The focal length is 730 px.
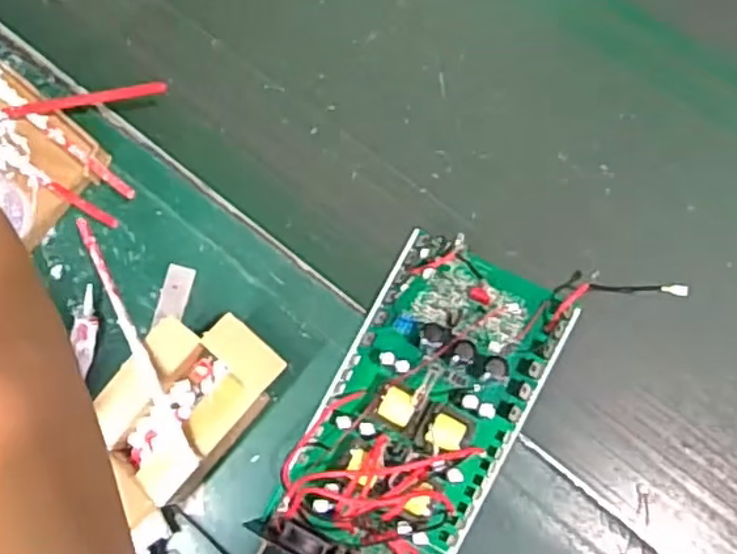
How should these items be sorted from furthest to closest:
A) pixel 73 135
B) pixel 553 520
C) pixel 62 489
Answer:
pixel 73 135
pixel 553 520
pixel 62 489

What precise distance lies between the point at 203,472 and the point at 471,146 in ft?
1.442

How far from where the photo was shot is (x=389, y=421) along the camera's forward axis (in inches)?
27.19

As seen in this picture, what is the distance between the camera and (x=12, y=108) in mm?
790

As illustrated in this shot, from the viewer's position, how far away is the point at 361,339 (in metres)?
0.738

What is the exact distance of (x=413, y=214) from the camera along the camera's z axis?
2.575 ft

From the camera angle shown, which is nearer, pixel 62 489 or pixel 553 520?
pixel 62 489

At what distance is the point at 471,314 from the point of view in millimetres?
743

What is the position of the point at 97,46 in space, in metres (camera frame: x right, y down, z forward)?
(-0.313, -0.262, 0.839)

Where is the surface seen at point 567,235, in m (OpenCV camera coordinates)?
(0.200, -0.040, 0.779)

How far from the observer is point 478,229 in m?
0.779

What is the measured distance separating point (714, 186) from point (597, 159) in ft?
0.364

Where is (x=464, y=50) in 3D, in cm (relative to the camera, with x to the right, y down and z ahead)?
(9.7, -23.6, 81.7)

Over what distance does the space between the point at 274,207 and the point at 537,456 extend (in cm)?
37.5

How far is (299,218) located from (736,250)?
0.432 metres

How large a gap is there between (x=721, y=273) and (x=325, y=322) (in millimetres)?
390

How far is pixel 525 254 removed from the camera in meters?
0.769

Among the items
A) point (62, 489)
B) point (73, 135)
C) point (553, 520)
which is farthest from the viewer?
point (73, 135)

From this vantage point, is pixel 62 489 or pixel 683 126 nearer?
pixel 62 489

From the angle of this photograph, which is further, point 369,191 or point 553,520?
point 369,191

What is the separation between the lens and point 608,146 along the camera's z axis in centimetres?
78.9

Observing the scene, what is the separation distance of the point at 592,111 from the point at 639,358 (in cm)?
25.6

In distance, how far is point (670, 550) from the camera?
27.47 inches
